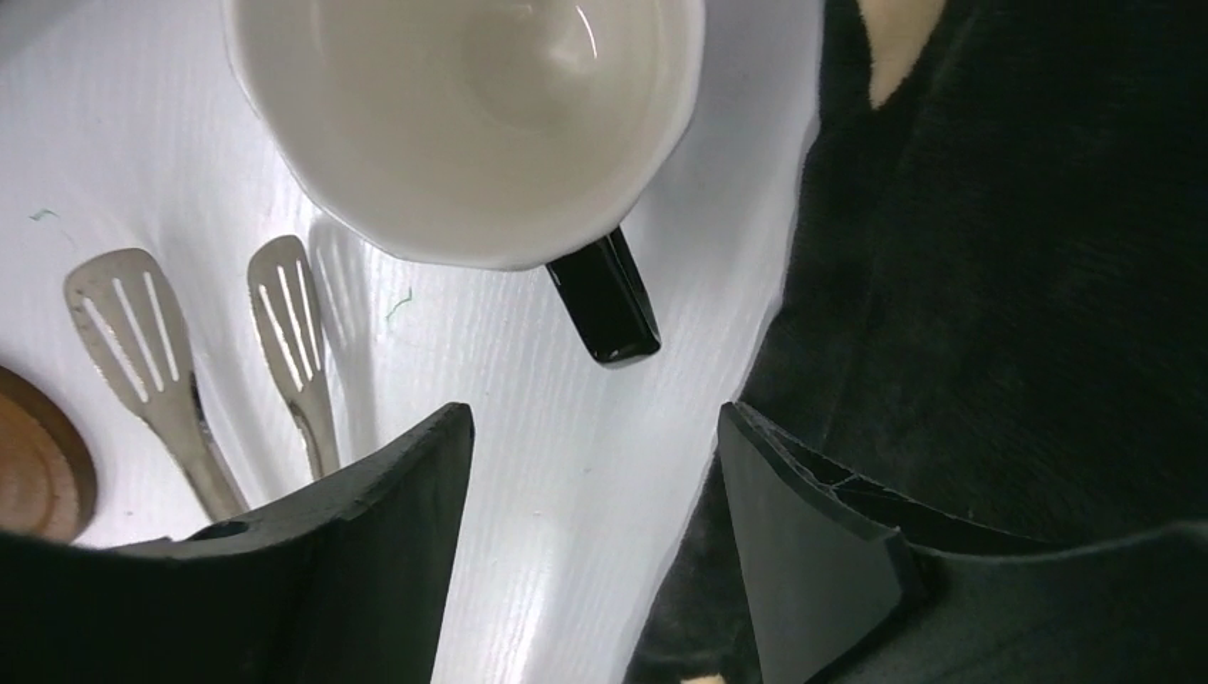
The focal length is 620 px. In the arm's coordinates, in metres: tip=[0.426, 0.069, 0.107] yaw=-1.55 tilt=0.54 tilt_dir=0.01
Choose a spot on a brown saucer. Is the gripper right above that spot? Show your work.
Brown saucer: pixel (47, 473)
Going straight down, the gripper lands at: (595, 303)
Gap right in the image ≈ -0.237 m
Gap up in the image ≈ -0.074 m
Image right, in the arm's axes = (cos(yaw), sin(yaw)) = (cos(-1.55), sin(-1.55)) = (0.021, -1.000)
Image up, in the arm's axes = (-sin(yaw), cos(yaw)) = (1.000, 0.021)
Move = gap right × image right + gap up × image up = -0.237 × (0.021, -1.000) + (-0.074) × (1.000, 0.021) = (-0.079, 0.235) m
Target = tip + move = (0.426, 0.069) + (-0.079, 0.235) = (0.347, 0.304) m
Length of the move = √((-0.079)² + 0.235²) = 0.248 m
Lined up (within 0.02 m)? 0.248 ≥ 0.02, so no
